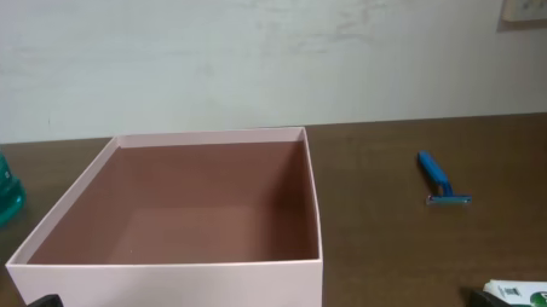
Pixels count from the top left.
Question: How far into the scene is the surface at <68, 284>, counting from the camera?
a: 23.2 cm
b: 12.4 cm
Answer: a: 23.2 cm

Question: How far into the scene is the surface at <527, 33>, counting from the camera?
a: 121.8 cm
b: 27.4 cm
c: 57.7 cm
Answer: c: 57.7 cm

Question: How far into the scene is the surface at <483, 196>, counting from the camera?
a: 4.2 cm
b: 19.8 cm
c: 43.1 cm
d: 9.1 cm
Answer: c: 43.1 cm

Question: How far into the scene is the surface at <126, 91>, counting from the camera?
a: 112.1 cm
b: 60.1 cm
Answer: b: 60.1 cm

